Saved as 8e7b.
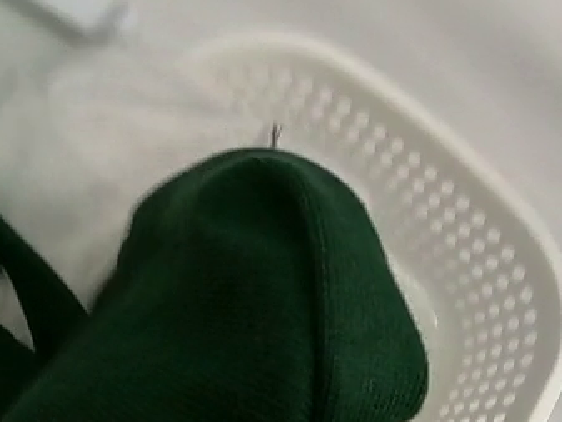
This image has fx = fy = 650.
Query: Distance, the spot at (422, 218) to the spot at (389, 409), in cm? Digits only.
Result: 28.5
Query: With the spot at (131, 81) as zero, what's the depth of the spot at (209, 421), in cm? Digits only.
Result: -25.6
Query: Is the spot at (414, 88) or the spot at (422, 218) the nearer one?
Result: spot at (422, 218)
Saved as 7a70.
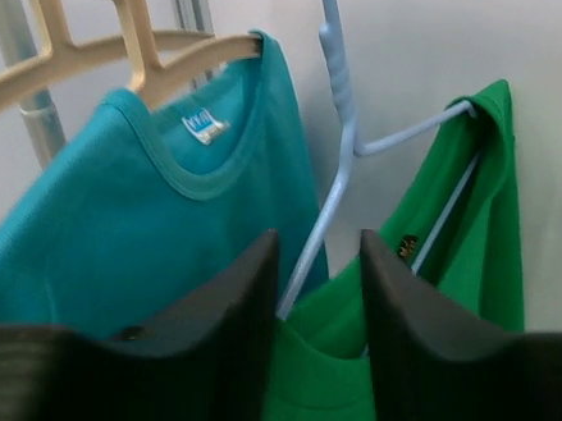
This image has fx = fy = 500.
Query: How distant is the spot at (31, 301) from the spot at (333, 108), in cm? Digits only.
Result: 36.0
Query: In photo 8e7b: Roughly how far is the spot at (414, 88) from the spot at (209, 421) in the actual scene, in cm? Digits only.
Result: 40.5
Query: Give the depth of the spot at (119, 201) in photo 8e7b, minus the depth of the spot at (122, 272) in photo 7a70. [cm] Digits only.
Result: 12.7
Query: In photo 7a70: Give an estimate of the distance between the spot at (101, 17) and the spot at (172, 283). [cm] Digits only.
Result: 39.1
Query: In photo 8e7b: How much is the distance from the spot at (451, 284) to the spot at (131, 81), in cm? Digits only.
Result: 20.7
